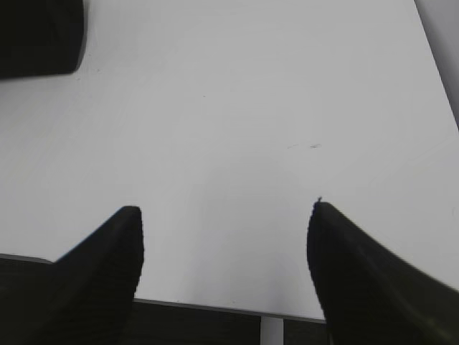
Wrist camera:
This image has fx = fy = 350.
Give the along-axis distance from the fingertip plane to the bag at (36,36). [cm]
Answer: 30.2
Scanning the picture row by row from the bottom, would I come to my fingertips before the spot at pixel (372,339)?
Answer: nope
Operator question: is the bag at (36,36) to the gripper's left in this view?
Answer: yep
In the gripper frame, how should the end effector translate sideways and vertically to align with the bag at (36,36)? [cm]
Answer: left 19.7 / up 3.6
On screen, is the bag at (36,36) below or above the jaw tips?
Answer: above
